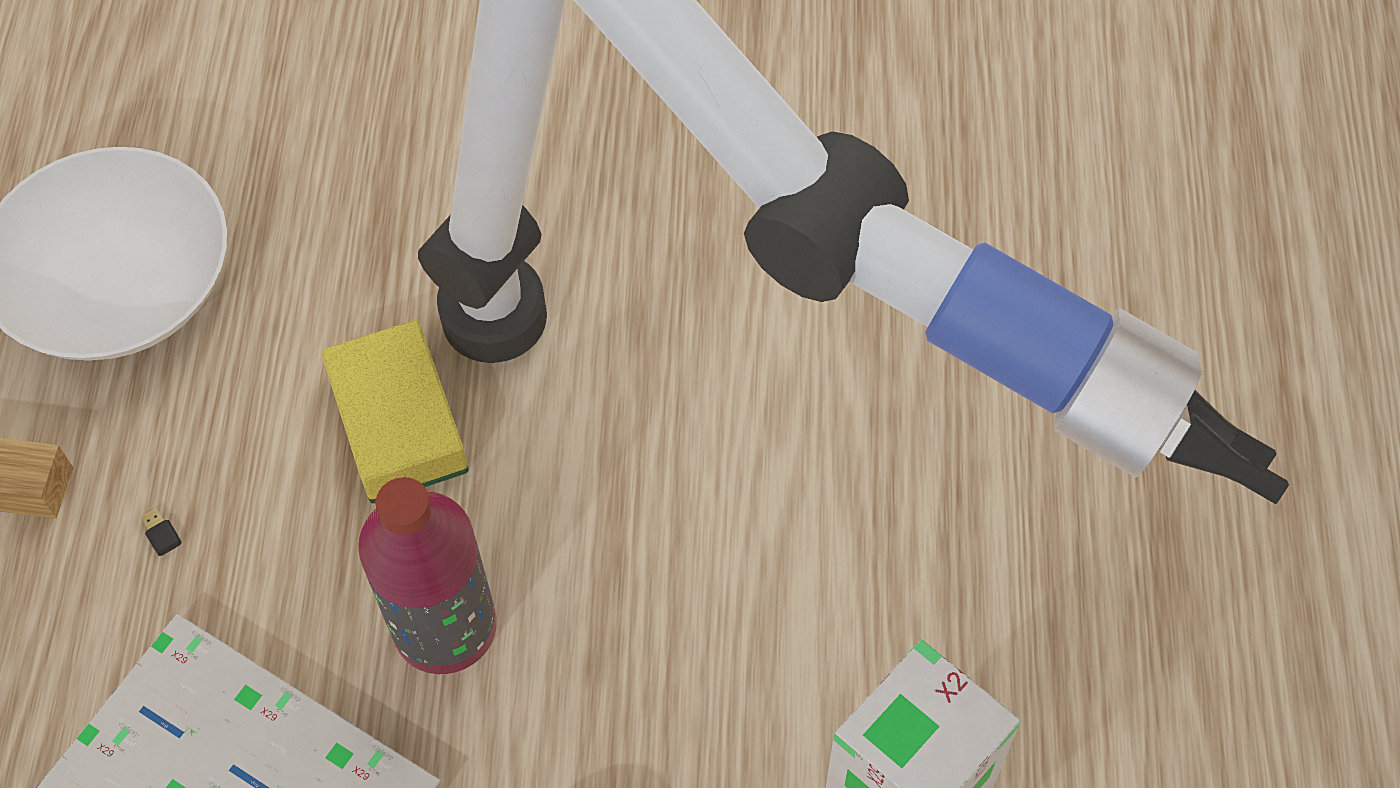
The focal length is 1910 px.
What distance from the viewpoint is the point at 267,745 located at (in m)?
1.187

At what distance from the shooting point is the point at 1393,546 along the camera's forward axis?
1.266 m

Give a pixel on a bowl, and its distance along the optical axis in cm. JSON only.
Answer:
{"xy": [107, 252], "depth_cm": 138.3}

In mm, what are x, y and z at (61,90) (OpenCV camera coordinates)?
(-487, -231, 1459)

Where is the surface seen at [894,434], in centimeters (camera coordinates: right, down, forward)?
(13.3, 2.8, 131.0)

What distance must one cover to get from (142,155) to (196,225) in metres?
0.063

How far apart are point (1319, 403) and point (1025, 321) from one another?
501 millimetres

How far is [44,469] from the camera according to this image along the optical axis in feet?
4.155

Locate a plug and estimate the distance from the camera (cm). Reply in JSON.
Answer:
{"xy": [160, 532], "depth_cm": 127.2}

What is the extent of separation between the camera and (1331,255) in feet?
4.513

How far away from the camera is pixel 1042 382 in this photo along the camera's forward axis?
0.906 metres

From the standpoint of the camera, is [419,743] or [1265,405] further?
[1265,405]

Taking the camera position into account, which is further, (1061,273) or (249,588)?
(1061,273)

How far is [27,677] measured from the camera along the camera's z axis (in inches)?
48.52

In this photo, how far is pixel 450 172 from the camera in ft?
4.654

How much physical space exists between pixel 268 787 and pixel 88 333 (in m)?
0.373

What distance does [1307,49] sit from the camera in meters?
1.465

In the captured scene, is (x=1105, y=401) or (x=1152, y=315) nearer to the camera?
(x=1105, y=401)

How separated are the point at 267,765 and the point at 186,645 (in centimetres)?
9.9
